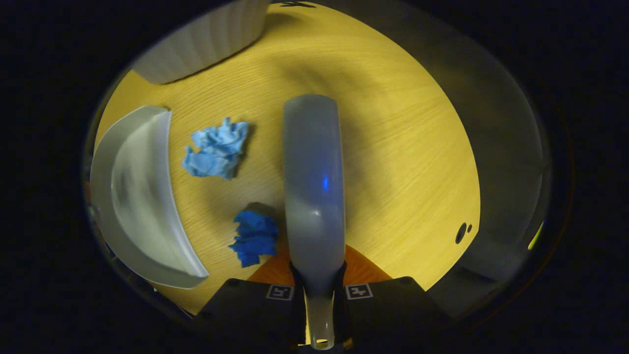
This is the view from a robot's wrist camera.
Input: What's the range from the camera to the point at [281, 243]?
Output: Looks like 12.5 cm.
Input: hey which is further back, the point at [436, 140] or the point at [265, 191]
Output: Farther: the point at [436, 140]
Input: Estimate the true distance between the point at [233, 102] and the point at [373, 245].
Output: Approximately 20.3 cm.
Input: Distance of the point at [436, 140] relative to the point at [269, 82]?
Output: It's about 20.5 cm.
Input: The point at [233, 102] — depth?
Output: Roughly 10.1 cm.
